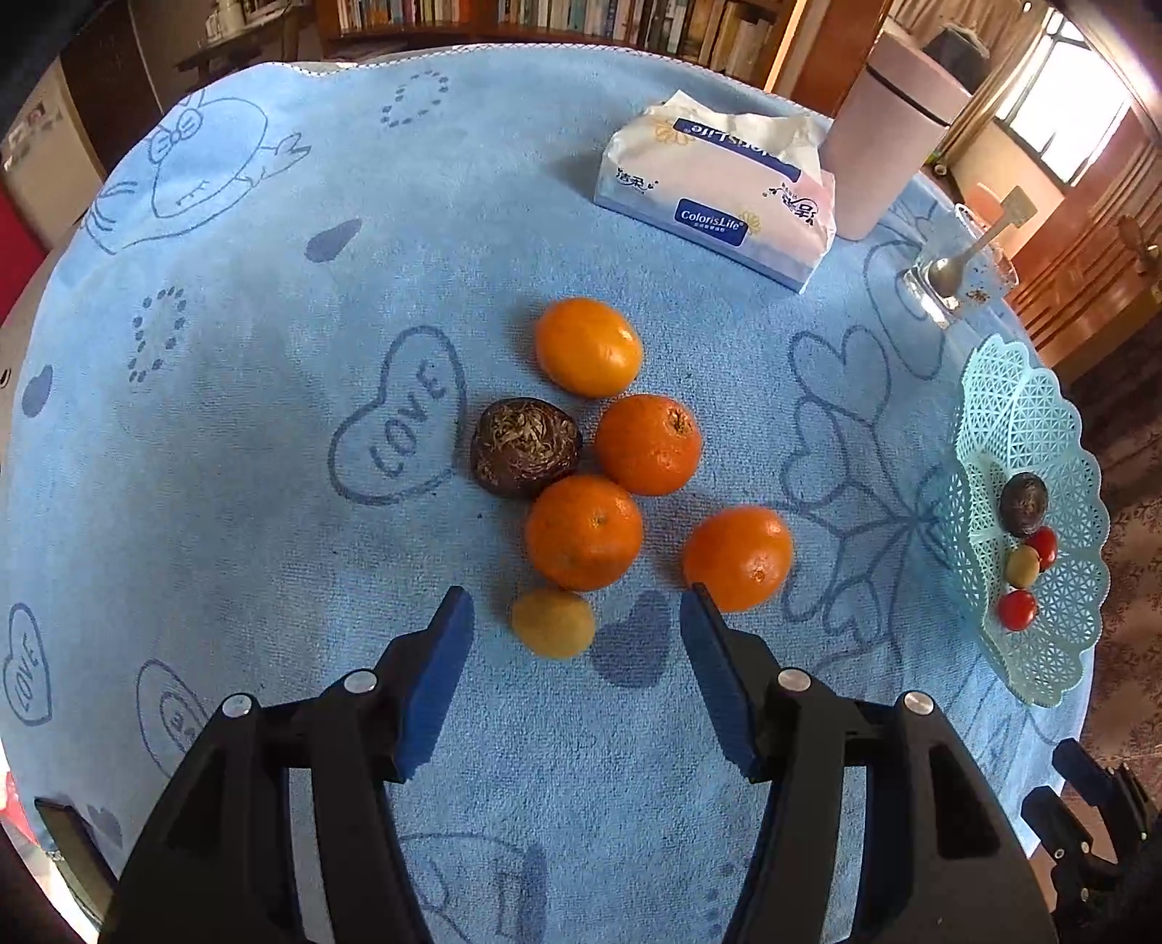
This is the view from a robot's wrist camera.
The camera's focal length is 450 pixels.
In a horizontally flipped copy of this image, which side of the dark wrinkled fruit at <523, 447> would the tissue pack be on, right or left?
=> left
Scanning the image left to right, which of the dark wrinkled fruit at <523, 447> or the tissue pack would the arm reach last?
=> the tissue pack
